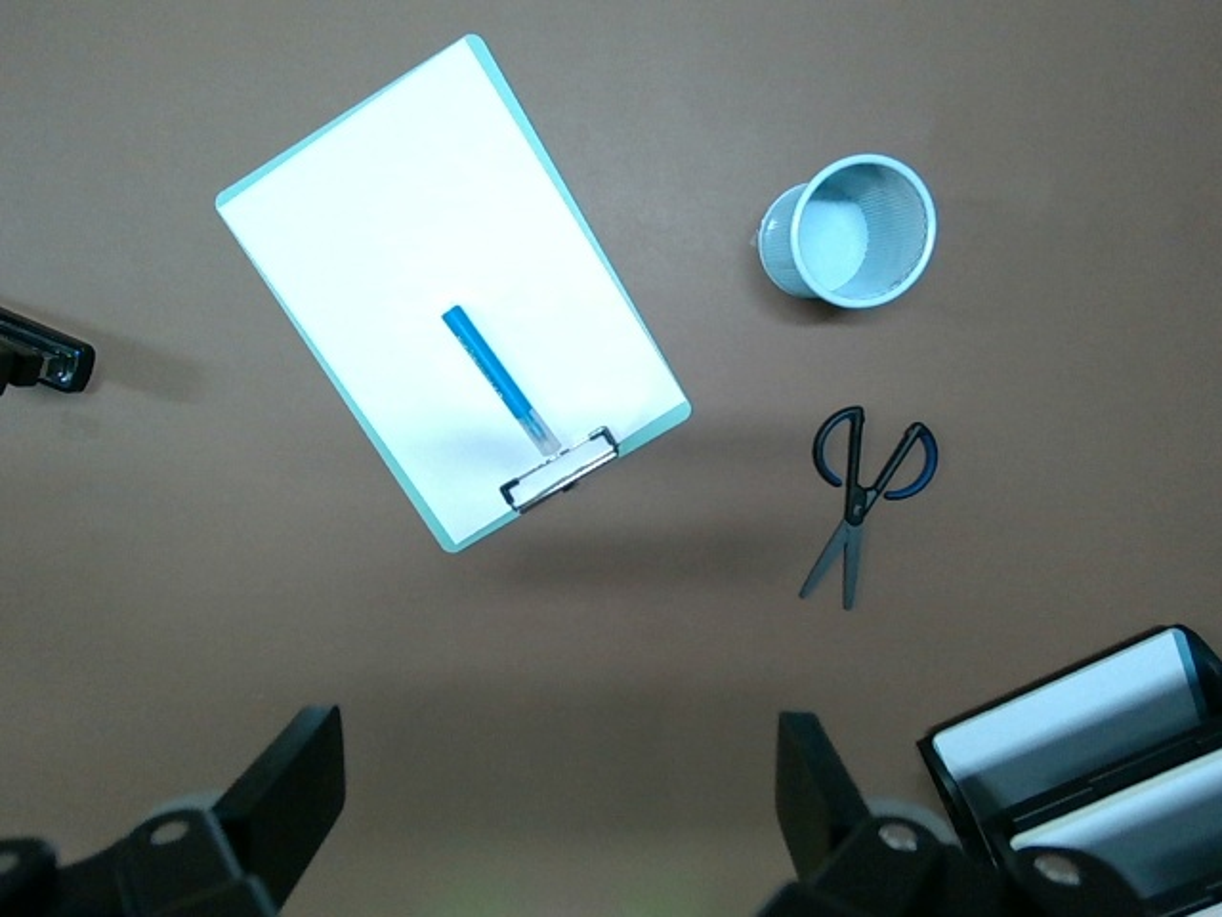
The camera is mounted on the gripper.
### What's the depth of the blue marker at (487, 367) in this frame? (in cm) Digits only.
53.8

### How broad is the clipboard at (380, 213)? (in cm) Digits only.
22.0

### What's the real length of the clipboard at (380, 213), longest dimension? (in cm) Digits only.
30.9

